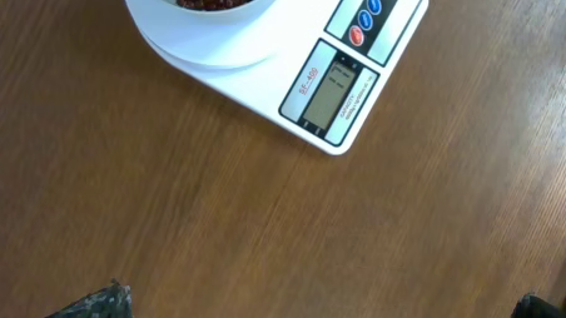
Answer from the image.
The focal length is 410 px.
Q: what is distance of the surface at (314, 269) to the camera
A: 0.324 m
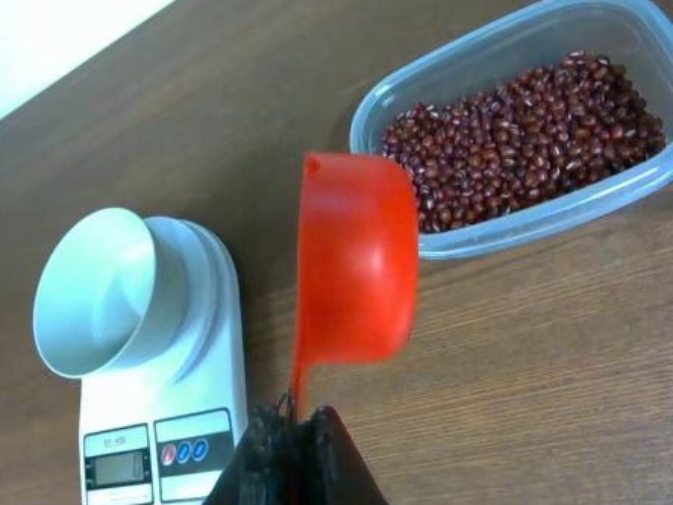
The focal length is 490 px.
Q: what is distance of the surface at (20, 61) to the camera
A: 0.580 m
